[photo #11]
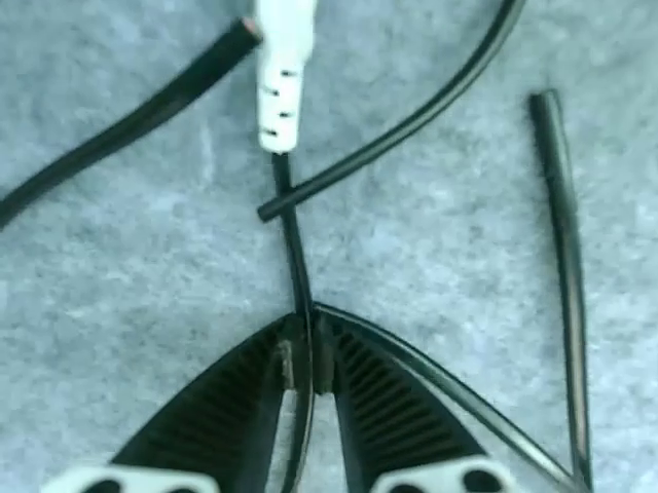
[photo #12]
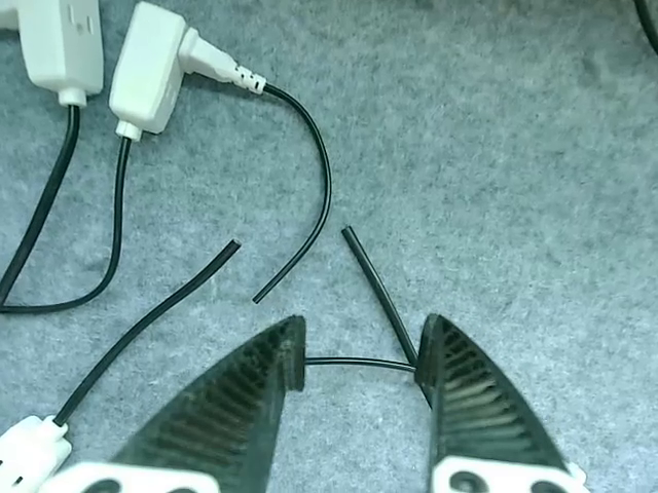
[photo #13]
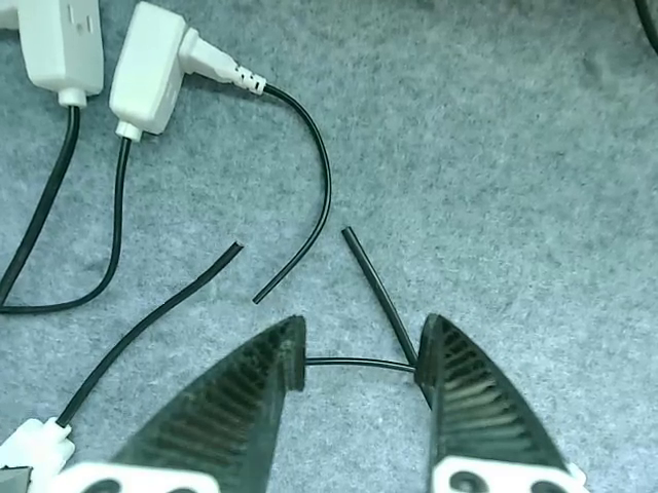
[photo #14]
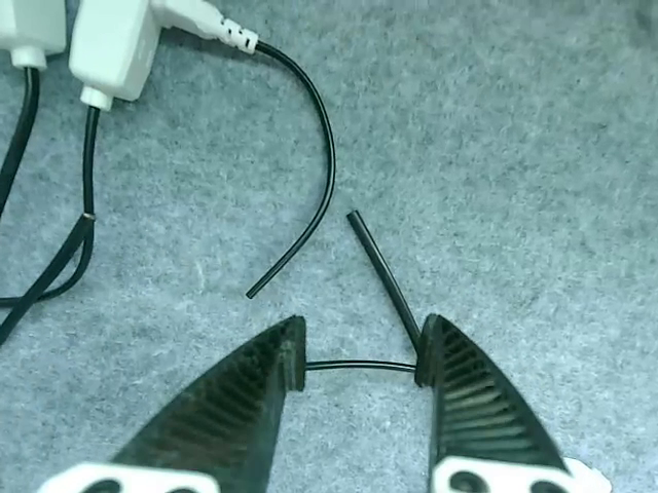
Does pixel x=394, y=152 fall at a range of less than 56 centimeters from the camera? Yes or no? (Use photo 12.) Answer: yes
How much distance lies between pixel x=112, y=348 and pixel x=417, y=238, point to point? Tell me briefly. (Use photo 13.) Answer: Between pixel x=112, y=348 and pixel x=417, y=238, the distance is 16.1 centimeters.
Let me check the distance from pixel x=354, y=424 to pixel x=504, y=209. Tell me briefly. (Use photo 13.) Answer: Taking depth into account, pixel x=354, y=424 and pixel x=504, y=209 are 13.3 centimeters apart.
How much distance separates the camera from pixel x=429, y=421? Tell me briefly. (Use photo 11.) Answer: From the lens, pixel x=429, y=421 is about 9.0 centimeters away.
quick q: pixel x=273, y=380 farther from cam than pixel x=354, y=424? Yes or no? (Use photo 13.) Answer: no
